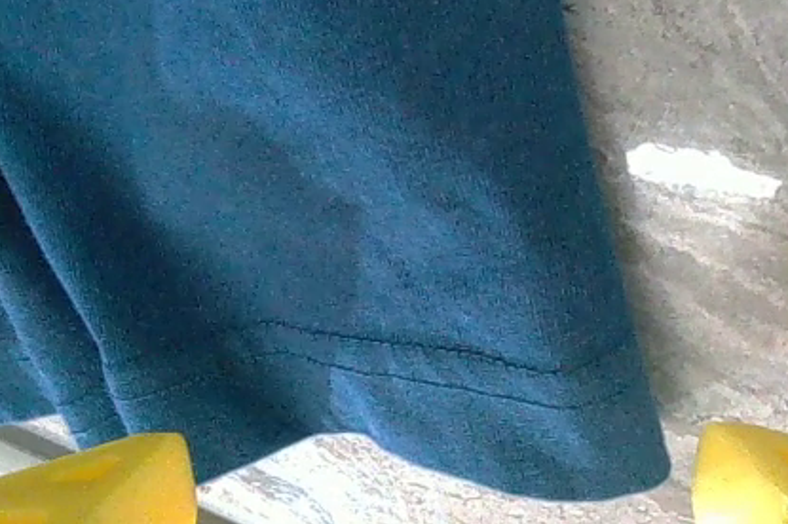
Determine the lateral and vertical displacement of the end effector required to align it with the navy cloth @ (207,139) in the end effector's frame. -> 4.0 centimeters left, 2.4 centimeters up
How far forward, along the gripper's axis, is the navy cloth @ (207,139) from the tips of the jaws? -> 5.0 centimeters
